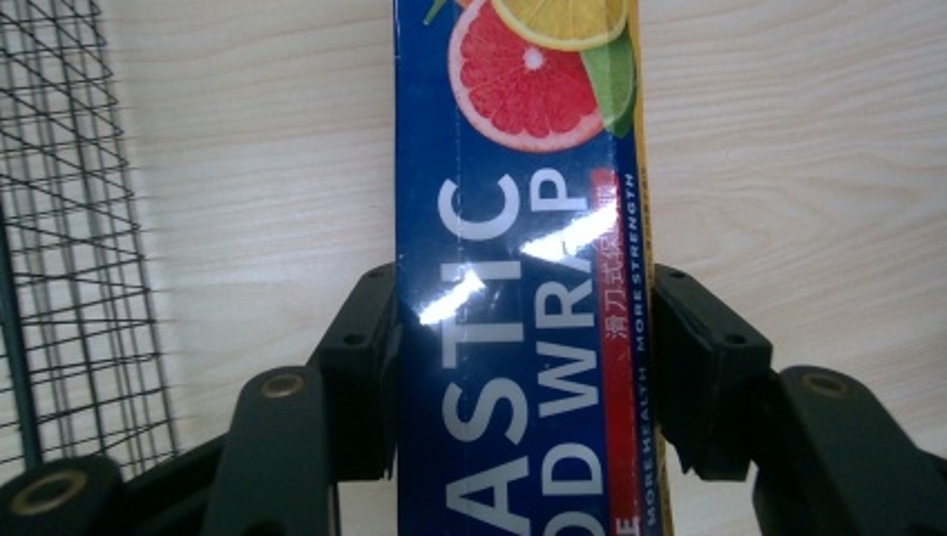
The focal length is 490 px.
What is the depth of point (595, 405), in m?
0.08
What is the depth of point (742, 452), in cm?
7.1
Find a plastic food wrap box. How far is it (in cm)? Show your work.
Position in the image: (519, 291)
Edge pixels: (396, 269), (653, 266)
Span in the image = sqrt((653 - 396)^2 + (269 - 266)^2) = 257 px
Actual span ≈ 4.4 cm
Distance = focal length * actual span / span in the image = 490 * 4.4 / 257 = 8.4 cm
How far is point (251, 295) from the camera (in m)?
0.20
